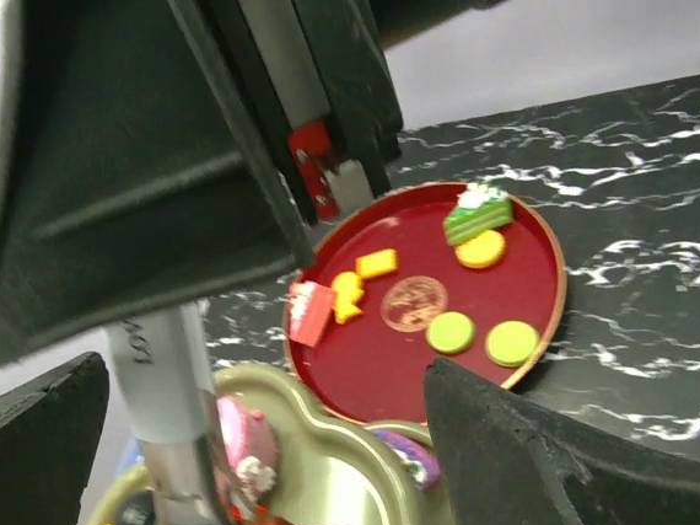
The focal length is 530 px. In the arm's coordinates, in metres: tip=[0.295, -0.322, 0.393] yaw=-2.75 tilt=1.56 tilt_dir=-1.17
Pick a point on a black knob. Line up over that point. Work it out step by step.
Black knob: at (135, 513)
Where the gripper would land: (264, 363)
Error right in the picture: about -0.099 m
Error up in the picture: about -0.011 m
Picture right, in the arm's axes = (cos(yaw), sin(yaw)) = (cos(-2.75), sin(-2.75)) = (-0.924, -0.382)
Picture up, in the arm's axes = (-sin(yaw), cos(yaw)) = (0.382, -0.924)
Move = error right * picture right + error up * picture up = -0.099 * (-0.924, -0.382) + (-0.011) * (0.382, -0.924) = (0.087, 0.048) m
Target = tip + move = (0.295, -0.322) + (0.087, 0.048) = (0.382, -0.274) m
Length of the move = sqrt(0.087^2 + 0.048^2) = 0.099 m
Lined up before moving (within 0.02 m)? 0.099 >= 0.02, so no
